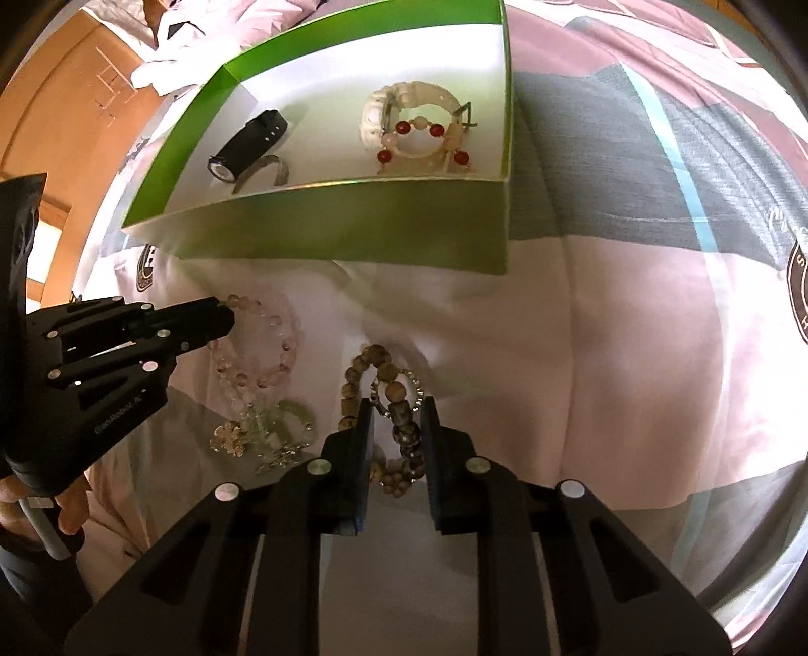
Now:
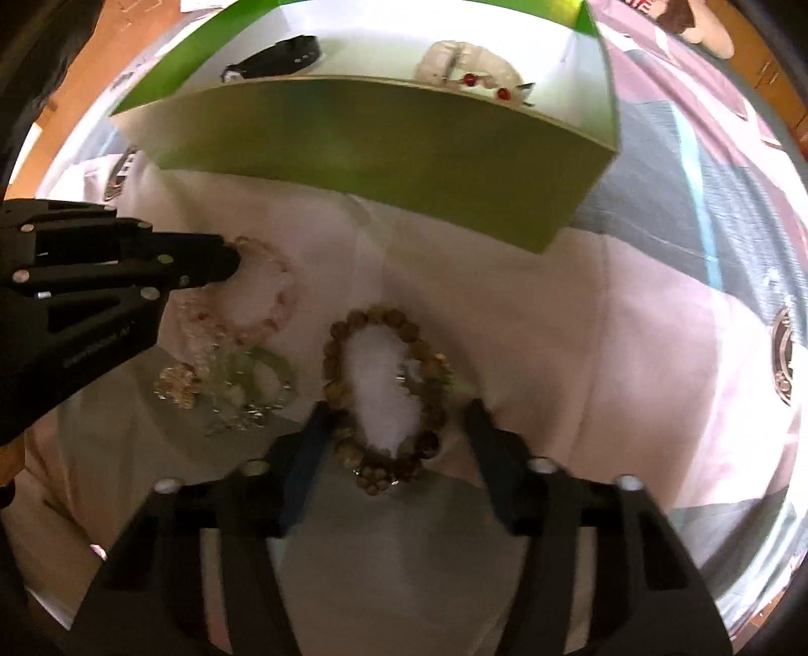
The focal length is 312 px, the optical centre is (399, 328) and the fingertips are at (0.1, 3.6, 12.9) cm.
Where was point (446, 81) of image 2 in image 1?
[384, 134]
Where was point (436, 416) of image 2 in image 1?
[409, 432]
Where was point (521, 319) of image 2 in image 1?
[491, 338]
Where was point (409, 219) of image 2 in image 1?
[383, 271]
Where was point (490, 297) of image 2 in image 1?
[459, 325]
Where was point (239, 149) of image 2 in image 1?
[236, 239]
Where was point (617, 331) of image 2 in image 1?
[593, 327]
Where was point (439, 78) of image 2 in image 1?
[378, 133]
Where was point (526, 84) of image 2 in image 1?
[462, 107]
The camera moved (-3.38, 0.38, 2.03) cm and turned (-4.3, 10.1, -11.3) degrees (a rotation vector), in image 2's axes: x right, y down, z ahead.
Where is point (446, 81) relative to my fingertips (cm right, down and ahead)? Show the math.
Same point in image 1: (384, 134)
Lens distortion: too large to triangulate
Estimated depth ≈ 11.8 cm
Right of the camera ≈ 2.4 cm
Down from the camera ≈ -12.4 cm
From the fingertips = (right, down, depth) − fingertips = (2.4, -12.4, 11.8) − (0.1, 3.6, 12.9) = (2.3, -16.0, -1.1) cm
Between the fingers? no
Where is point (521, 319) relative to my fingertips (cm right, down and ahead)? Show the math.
Same point in image 1: (491, 338)
Lens distortion: small
With the camera's turn undone = (491, 338) rotated by (4.3, -10.1, 11.3) degrees = (433, 327)
Disparity in x = 433 − 521 = -88 px
Pixels from centre = 433 − 399 = 34 px
Depth = (focal length × move right − pixels from centre × move ahead) / disparity = (312 × (-3.38) − 34 × 2.03) / (-88) = (-1054.56 − 69.02) / (-88) = -1123.58 / (-88) = 12.8 cm
Right of the camera ≈ 5.3 cm
Down from the camera ≈ -0.4 cm
From the fingertips = (right, down, depth) − fingertips = (5.3, -0.4, 12.8) − (0.1, 3.6, 12.9) = (5.2, -4.0, -0.1) cm
Between the fingers? no
